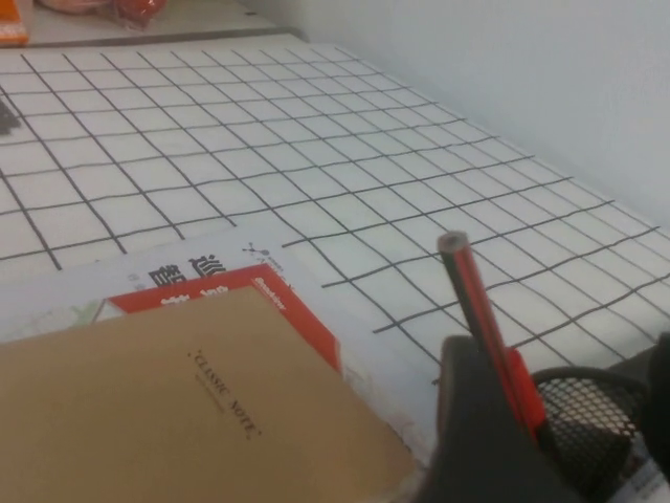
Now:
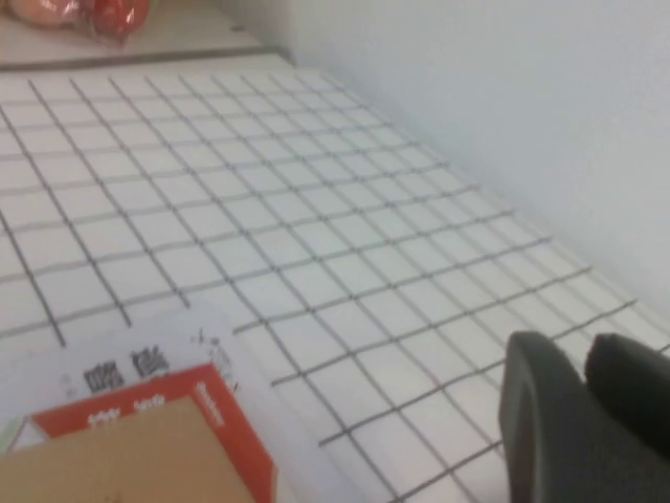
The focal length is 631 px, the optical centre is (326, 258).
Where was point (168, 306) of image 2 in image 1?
[216, 226]
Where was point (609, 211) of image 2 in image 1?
[628, 142]
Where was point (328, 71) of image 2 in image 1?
[342, 46]
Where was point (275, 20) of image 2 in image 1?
[288, 3]
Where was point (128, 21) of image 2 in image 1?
[150, 4]
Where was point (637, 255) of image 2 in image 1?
[658, 181]
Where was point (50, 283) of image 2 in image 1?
[106, 208]
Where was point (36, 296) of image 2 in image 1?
[95, 218]
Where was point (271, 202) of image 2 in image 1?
[302, 148]
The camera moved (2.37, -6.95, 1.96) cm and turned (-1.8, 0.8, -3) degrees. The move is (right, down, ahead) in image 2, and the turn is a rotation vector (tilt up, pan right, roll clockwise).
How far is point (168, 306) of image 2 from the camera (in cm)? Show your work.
Match in image 1: (216, 226)
Lens distortion: small
Corrected for the turn = (216, 226) rotated by (1.8, -0.8, 3) degrees = (209, 200)
Disparity in y = 200 - 306 = -106 px
Pixels from centre = 200 - 258 = -58 px
Depth = (focal length · move down - pixels from centre · move ahead) / disparity = (631 · (-6.95) - (-58) · 1.96) / (-106) = (-4385.45 - (-113.68)) / (-106) = -4271.77 / (-106) = 40.3 cm
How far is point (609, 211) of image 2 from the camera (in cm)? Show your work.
Match in image 1: (628, 142)
Lens distortion: small
Corrected for the turn = (628, 142) rotated by (1.8, -0.8, 3) degrees = (625, 138)
Disparity in y = 138 - 211 = -73 px
Pixels from centre = 138 - 258 = -120 px
Depth = (focal length · move down - pixels from centre · move ahead) / disparity = (631 · (-6.95) - (-120) · 1.96) / (-73) = (-4385.45 - (-235.2)) / (-73) = -4150.25 / (-73) = 56.9 cm
